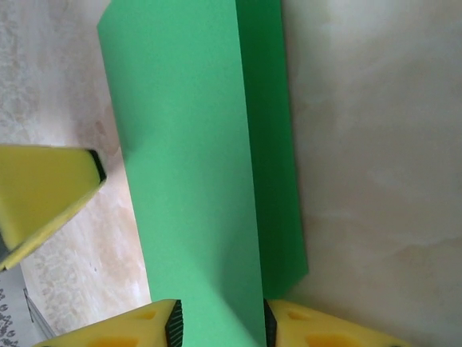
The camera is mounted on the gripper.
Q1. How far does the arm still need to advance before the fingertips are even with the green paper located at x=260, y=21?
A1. 0.7 inches

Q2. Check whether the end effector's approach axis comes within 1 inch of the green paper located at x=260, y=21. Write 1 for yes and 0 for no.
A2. 0

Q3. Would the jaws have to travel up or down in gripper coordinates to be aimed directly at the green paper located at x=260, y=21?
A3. up

